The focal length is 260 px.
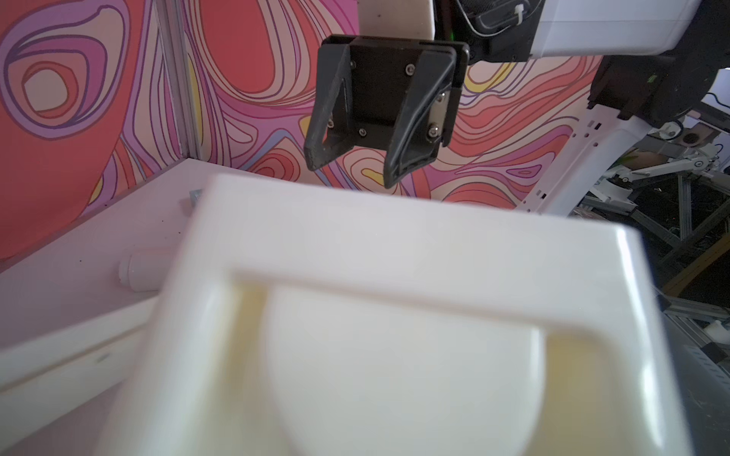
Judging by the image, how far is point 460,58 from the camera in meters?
0.17

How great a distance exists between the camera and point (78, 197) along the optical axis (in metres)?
0.45

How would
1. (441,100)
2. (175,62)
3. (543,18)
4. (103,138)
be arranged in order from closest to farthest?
(441,100), (543,18), (103,138), (175,62)

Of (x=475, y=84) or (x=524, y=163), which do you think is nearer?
(x=475, y=84)

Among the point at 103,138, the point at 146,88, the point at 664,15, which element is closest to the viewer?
the point at 664,15

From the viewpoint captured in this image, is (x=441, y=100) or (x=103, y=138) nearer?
(x=441, y=100)

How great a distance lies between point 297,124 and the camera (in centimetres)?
66.8

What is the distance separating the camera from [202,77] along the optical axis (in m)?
0.62

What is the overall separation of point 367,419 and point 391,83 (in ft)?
0.59

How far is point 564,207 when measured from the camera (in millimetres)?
381

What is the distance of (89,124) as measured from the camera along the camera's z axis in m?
0.45

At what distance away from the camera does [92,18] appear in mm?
423

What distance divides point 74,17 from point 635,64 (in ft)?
2.60

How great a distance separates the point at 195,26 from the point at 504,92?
715 millimetres

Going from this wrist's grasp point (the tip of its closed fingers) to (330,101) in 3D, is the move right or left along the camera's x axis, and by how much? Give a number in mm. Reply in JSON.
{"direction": "left", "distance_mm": 21}

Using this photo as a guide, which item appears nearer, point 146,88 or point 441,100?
point 441,100

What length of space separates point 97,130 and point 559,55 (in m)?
0.72

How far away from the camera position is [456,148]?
2.192 ft

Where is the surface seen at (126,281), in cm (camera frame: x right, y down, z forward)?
(-34.1, 7.6, 36.1)

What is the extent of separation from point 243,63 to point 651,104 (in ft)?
2.39

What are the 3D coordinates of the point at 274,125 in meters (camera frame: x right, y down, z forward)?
(-0.240, -0.245, 0.672)

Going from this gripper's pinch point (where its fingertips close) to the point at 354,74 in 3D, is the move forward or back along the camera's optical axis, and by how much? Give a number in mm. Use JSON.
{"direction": "forward", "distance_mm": 81}

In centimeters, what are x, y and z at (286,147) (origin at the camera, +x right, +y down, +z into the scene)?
(-21.8, -19.7, 70.1)

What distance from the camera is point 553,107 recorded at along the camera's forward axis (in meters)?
0.60

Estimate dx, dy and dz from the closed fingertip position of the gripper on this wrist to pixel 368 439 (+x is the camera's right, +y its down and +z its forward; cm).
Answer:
(0.0, -1.9, -5.5)

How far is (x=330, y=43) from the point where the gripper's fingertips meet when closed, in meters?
0.18

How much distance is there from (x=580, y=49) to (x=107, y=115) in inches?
28.96
